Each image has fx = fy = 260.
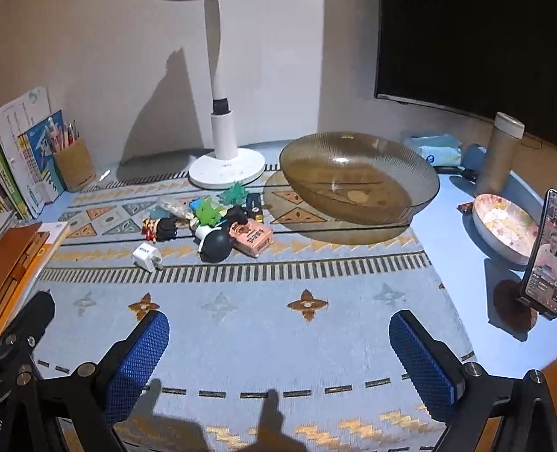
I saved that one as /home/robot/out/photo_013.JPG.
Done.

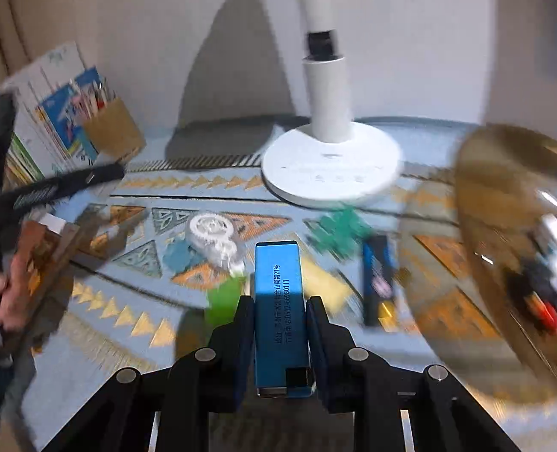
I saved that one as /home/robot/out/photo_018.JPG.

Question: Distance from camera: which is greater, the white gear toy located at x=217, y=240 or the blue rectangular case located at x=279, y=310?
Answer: white gear toy

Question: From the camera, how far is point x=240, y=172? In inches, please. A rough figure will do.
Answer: 13

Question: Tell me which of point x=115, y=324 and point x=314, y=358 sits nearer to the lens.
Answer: point x=314, y=358

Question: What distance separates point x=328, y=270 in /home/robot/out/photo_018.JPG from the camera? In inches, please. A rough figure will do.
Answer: 8

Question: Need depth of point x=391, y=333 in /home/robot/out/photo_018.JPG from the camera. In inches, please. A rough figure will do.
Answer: 6

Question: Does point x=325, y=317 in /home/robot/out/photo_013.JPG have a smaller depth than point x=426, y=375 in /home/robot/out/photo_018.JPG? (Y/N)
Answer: N.

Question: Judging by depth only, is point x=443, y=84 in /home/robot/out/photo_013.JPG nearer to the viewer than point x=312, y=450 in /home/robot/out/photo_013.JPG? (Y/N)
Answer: N.

